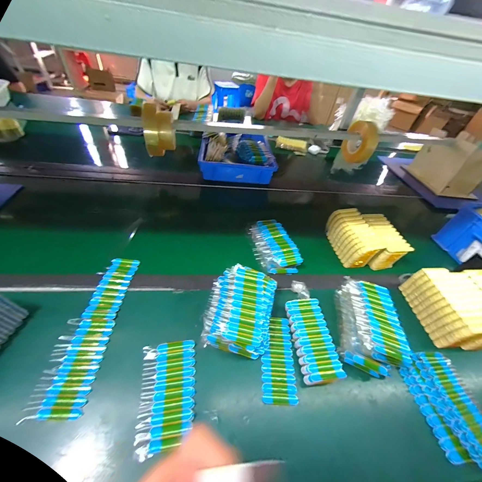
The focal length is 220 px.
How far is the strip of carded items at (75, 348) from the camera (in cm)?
42.7
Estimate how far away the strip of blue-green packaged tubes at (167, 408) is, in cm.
36.7
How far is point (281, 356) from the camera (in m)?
0.42
